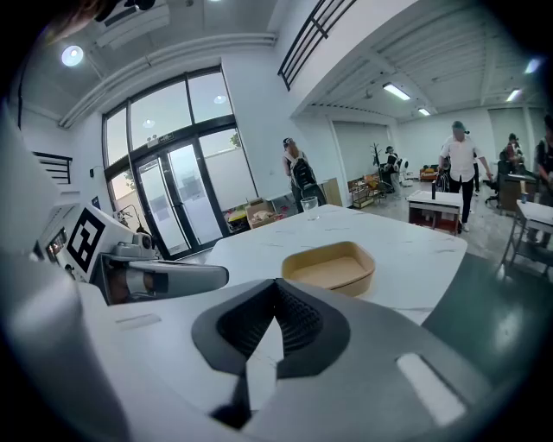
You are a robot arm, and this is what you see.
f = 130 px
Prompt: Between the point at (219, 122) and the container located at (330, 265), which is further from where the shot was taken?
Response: the point at (219, 122)

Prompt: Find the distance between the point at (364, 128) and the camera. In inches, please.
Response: 129.1 in

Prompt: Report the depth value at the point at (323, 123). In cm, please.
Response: 288.6 cm

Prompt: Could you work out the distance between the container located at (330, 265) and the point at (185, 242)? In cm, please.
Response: 338.1 cm

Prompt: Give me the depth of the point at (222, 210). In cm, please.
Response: 285.4 cm

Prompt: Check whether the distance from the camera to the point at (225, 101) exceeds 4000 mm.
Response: no

